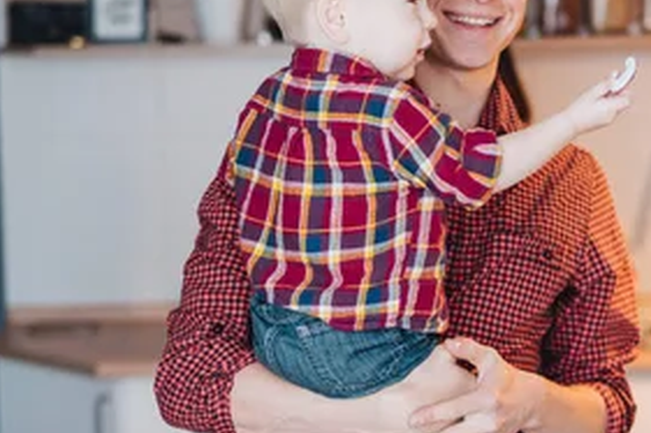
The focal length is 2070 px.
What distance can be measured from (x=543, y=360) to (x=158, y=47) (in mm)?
2414

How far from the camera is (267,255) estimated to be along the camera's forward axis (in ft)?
6.61

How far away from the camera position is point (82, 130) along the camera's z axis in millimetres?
4558

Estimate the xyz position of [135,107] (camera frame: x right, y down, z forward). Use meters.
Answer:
(-0.41, -0.24, 4.55)

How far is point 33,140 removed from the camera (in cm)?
457

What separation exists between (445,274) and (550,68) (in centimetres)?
234

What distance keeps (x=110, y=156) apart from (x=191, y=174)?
18 cm

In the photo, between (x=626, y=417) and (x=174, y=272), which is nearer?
(x=626, y=417)

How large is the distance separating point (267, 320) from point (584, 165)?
0.41 m

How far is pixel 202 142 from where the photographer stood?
452 centimetres

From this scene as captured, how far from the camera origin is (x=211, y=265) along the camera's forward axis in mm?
2085

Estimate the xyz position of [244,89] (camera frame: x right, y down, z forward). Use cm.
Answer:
(-18, -28, 453)

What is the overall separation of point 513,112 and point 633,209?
2300mm

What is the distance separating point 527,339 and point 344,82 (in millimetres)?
349

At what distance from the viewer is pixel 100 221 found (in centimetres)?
456

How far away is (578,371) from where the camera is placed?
214 cm

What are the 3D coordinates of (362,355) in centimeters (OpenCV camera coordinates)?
(4, 13, 199)

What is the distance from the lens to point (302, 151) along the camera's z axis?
1981mm

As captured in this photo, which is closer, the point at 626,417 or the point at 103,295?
the point at 626,417

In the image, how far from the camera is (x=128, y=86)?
14.9 ft

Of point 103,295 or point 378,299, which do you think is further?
point 103,295
